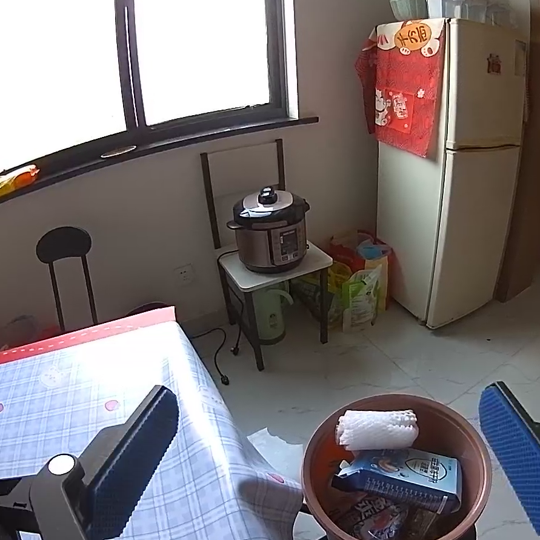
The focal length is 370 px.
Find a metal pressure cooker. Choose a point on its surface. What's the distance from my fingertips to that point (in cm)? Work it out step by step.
Where the fingertips would meet: at (328, 382), depth ≈ 12.9 cm
Metal pressure cooker: at (271, 231), depth ≈ 130.0 cm
Forward = object depth - fingertip depth = 130.0 - 12.9 = 117.1 cm
Right of the fingertips ≈ -19.1 cm
Down from the fingertips ≈ -20.6 cm
Total distance = sqrt(forward^2 + right^2 + down^2) = sqrt(117.1^2 + (-19.1)^2 + (-20.6)^2) = 120.4 cm
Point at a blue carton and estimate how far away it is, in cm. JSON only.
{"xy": [399, 477], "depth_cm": 43.6}
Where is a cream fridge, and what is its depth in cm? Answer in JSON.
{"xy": [454, 216], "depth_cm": 143.3}
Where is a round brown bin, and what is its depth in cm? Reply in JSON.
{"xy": [472, 489], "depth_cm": 44.1}
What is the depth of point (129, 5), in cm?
104.1
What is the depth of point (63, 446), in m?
0.43
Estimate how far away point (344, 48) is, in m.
1.49
